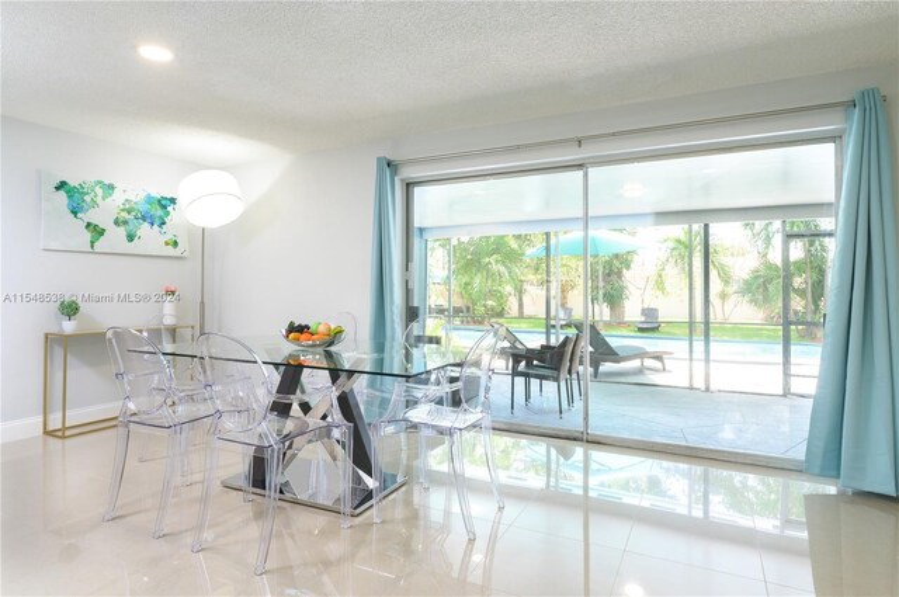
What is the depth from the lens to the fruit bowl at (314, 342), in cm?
298.4
